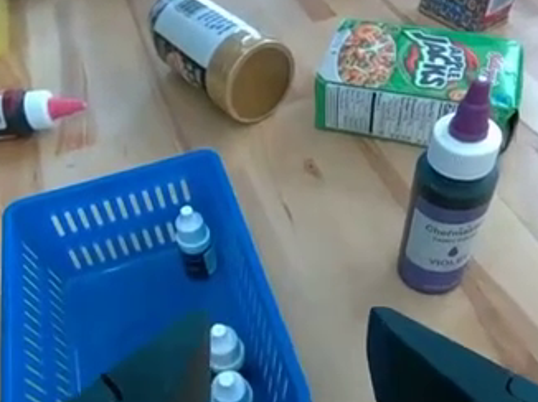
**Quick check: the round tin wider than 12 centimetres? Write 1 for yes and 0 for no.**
0

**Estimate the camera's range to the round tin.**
35.0 centimetres.

